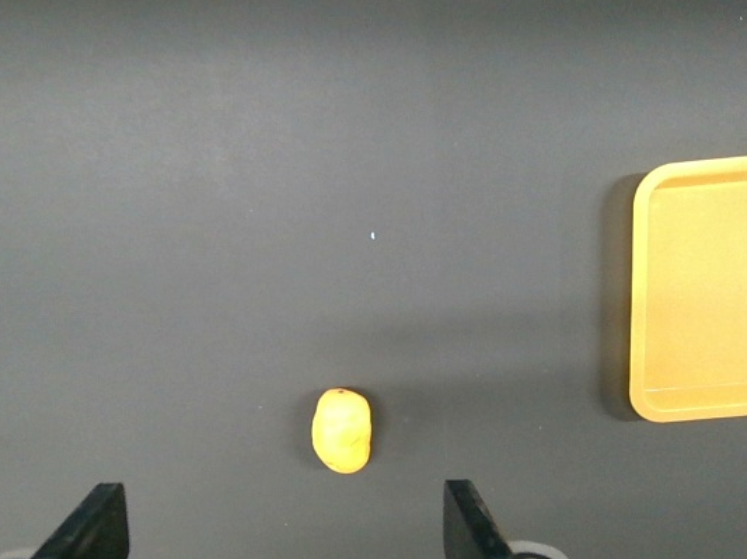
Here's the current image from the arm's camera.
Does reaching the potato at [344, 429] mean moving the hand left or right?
right

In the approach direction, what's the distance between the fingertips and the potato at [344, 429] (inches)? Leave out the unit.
14.6

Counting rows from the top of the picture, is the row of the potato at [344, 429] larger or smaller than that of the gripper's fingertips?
smaller

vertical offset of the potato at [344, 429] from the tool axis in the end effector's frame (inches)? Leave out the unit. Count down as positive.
3.5

